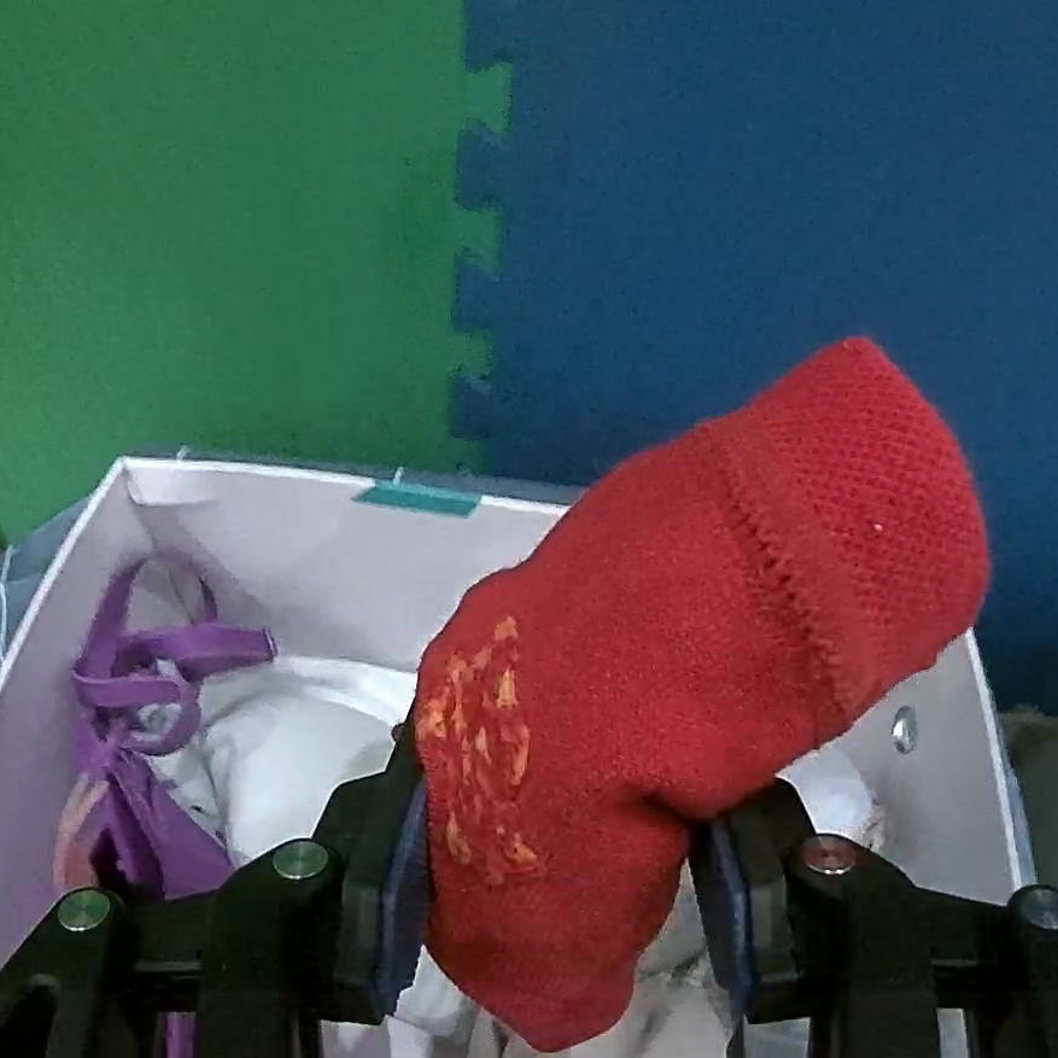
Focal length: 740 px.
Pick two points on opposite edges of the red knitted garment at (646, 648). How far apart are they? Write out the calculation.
True span ≈ 4.1 cm
Edge pixels: (536, 549), (781, 768)
Apparent span = √((781 − 536)² + (768 − 549)²) = 329 px
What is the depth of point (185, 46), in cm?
28.2
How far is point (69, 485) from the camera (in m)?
0.502
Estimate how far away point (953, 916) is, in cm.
6.9
